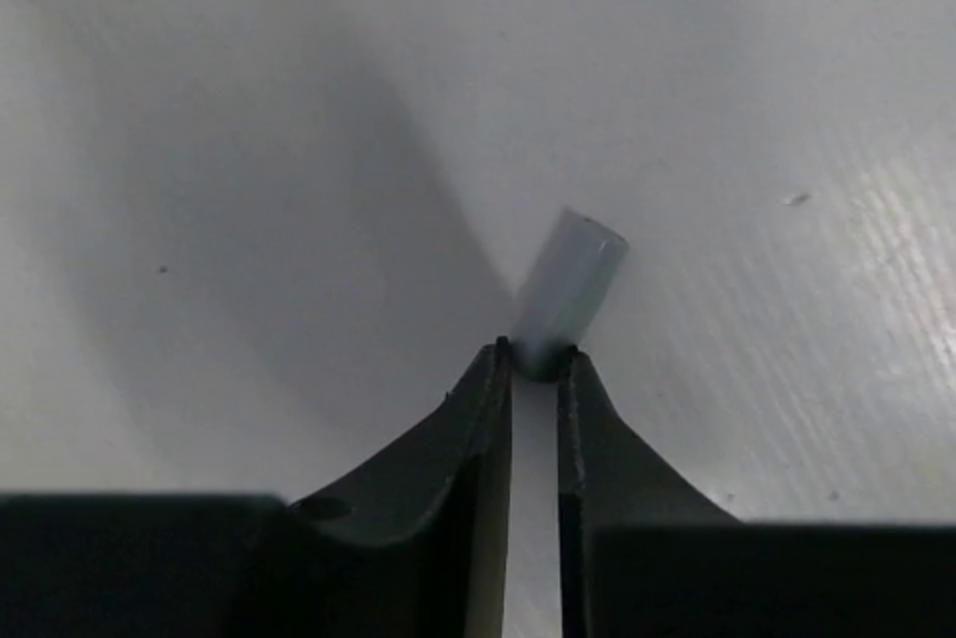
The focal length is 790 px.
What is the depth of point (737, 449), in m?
0.154
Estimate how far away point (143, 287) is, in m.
0.152
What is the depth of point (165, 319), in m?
0.152
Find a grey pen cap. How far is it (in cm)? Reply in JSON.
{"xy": [583, 255], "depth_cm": 14.6}
